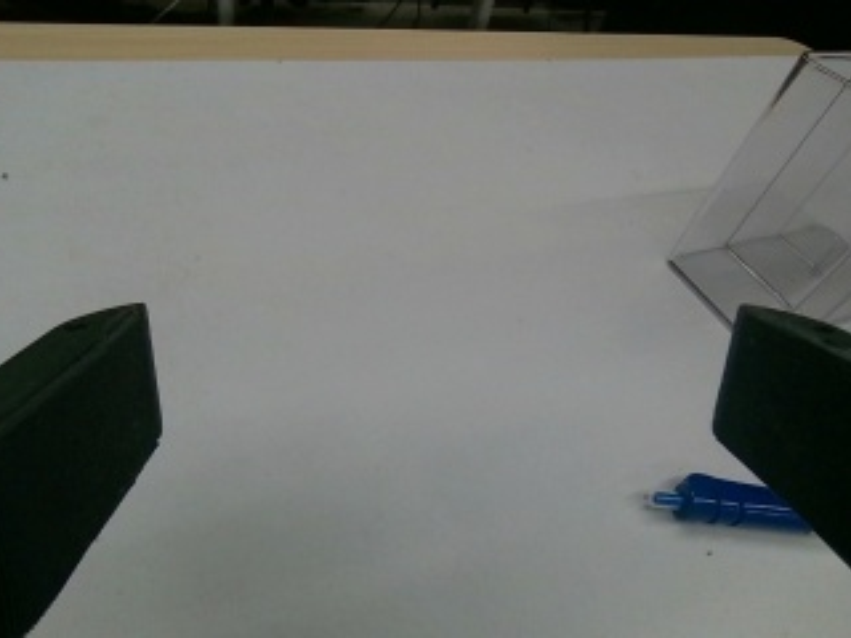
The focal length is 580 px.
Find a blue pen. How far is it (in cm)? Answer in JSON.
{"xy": [714, 501], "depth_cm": 18.7}
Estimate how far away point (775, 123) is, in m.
0.220
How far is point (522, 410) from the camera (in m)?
0.209
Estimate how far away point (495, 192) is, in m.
0.300
